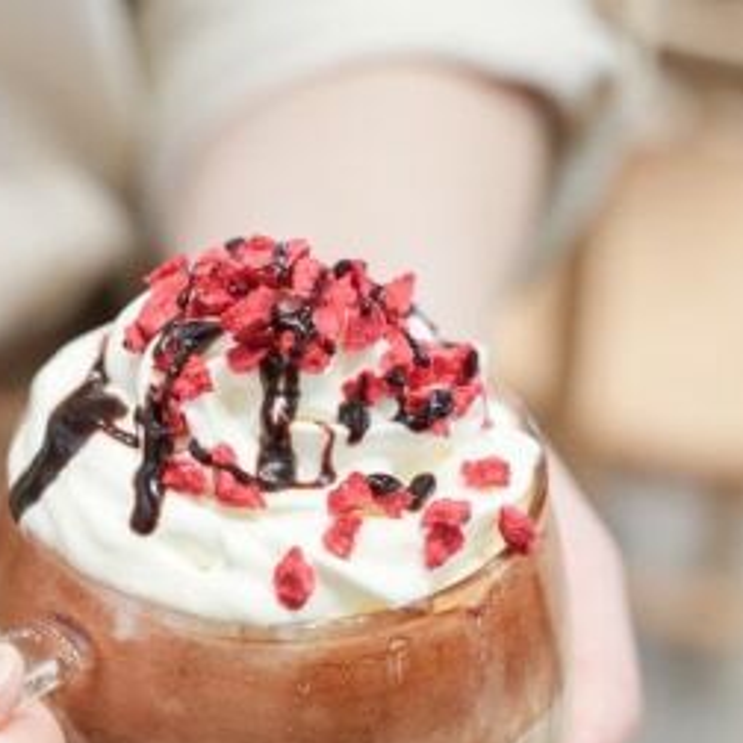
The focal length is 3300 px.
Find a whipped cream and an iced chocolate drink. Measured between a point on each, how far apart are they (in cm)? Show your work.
Whipped cream: pixel (287, 520), depth ≈ 48.1 cm
Iced chocolate drink: pixel (284, 605), depth ≈ 47.5 cm
Gap across the image ≈ 1.2 cm
Depth gap = 48.1 - 47.5 = 0.6 cm
Total distance = √(gap across the image² + depth gap²) = √(1.2² + 0.6²) = 1.3 cm
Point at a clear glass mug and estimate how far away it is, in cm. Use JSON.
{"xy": [287, 729], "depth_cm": 48.1}
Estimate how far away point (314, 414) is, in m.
0.493
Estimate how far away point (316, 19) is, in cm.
63.0
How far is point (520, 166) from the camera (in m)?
0.640
